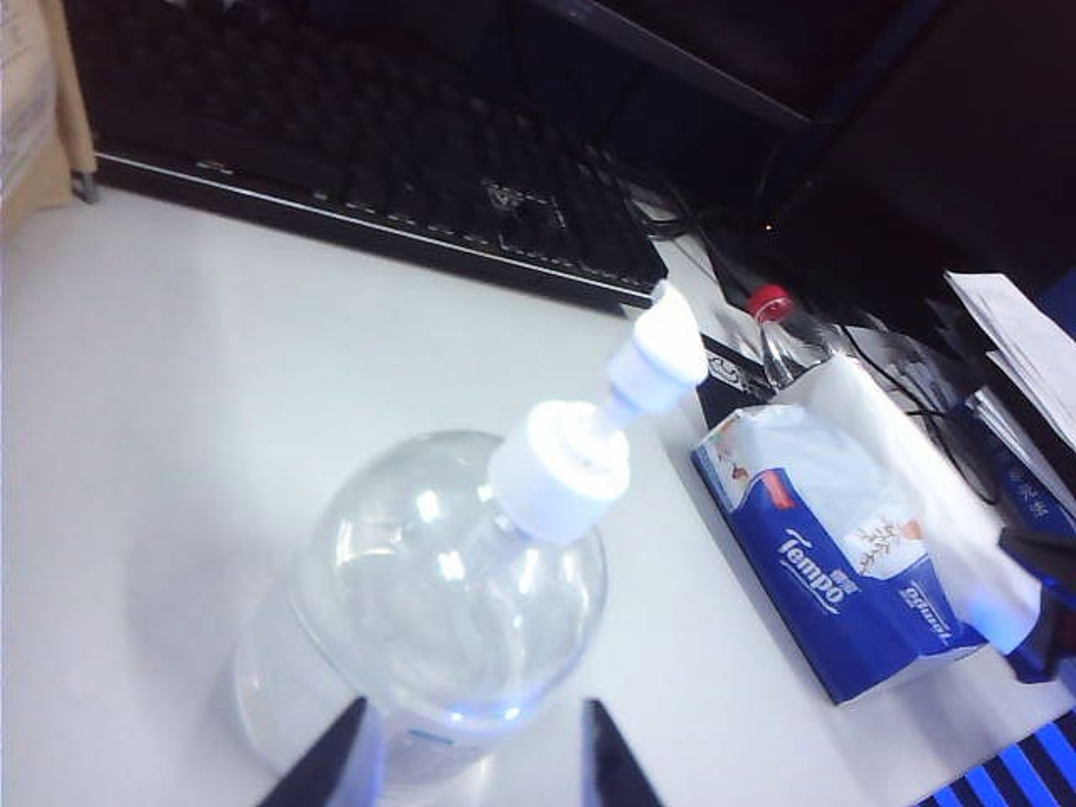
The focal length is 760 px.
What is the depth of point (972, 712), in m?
0.451
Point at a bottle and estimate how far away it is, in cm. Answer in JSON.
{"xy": [443, 596], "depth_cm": 18.4}
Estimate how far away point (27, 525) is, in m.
0.226
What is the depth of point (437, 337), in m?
0.402
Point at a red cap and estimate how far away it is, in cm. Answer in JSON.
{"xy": [770, 293], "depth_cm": 61.1}
